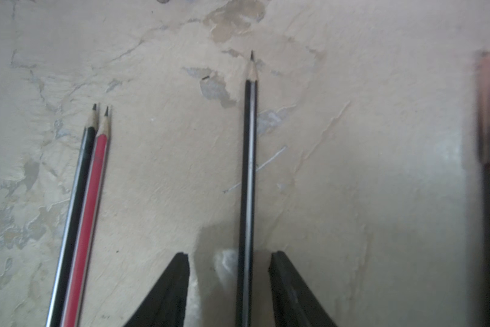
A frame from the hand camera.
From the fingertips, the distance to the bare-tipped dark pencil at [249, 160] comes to 5.0 centimeters.
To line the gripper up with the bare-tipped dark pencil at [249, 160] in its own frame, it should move 1.0 centimeters to the right and 3.5 centimeters up.
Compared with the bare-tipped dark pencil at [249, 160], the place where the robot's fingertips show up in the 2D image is lower.
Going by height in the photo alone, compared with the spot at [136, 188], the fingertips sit lower.
